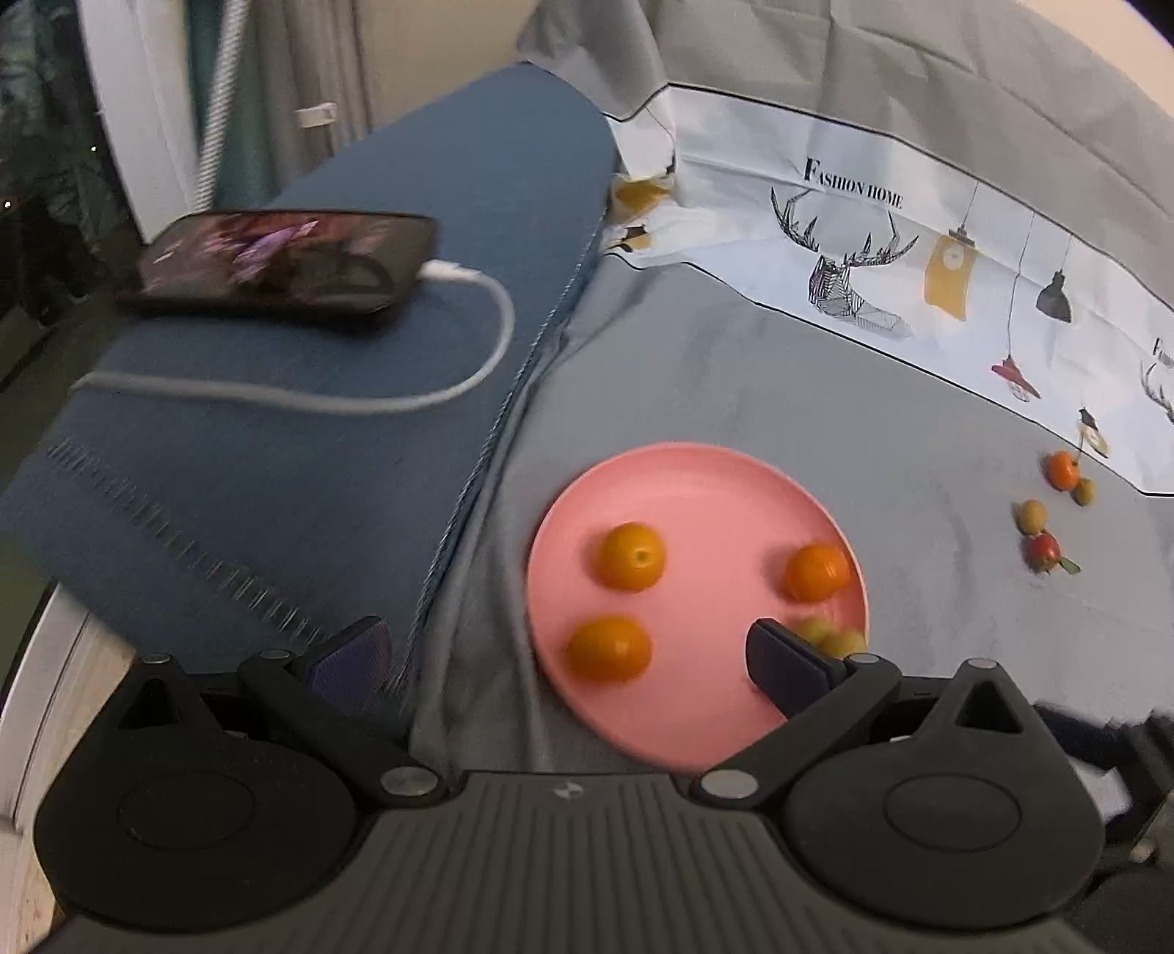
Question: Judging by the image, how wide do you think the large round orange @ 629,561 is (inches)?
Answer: Maybe 1.5 in.

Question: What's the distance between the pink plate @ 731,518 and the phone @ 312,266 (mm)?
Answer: About 276 mm, straight-line.

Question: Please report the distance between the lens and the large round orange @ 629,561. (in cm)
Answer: 28.9 cm, roughly.

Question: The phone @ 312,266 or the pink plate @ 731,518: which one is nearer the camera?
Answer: The phone is in front.

